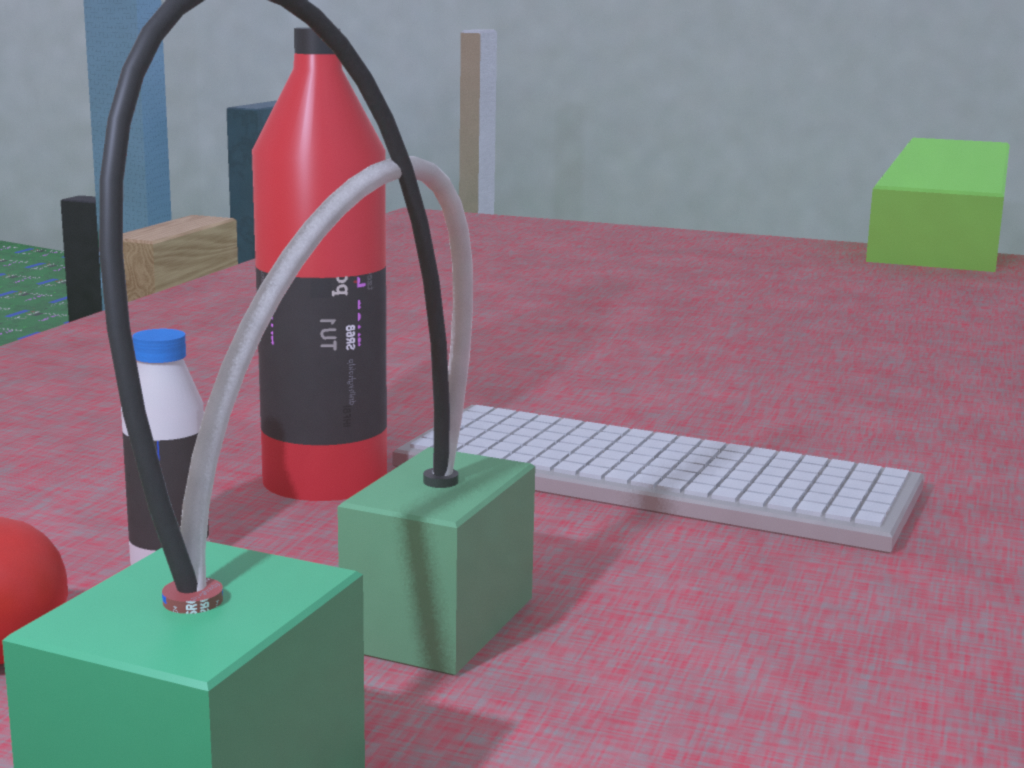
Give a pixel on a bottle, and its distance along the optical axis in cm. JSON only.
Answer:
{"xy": [330, 293], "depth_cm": 91.6}

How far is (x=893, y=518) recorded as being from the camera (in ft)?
2.971

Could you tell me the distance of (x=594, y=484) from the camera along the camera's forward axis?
959 mm

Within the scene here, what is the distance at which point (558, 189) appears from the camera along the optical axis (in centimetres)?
419.4

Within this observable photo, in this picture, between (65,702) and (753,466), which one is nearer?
(65,702)

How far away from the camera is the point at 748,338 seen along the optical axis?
4.659 ft

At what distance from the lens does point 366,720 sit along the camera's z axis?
67.3 centimetres

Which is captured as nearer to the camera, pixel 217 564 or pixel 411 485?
pixel 217 564

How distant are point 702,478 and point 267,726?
1.632 feet

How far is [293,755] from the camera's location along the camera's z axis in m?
0.544

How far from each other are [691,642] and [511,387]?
0.500 metres

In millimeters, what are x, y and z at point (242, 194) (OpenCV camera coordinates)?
(-752, -528, 3904)

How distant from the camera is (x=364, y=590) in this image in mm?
725

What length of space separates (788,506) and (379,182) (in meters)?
0.398

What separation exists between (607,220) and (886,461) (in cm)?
311.5

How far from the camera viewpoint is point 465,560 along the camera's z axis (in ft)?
2.323

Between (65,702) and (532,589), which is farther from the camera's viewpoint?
(532,589)

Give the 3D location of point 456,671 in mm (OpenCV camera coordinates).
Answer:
(-28, 147, 716)
